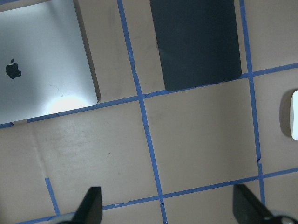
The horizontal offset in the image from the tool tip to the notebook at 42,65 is 22.9 cm left.
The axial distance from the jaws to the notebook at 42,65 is 28.7 cm.
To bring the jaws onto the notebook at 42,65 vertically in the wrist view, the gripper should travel 11.9 cm up.
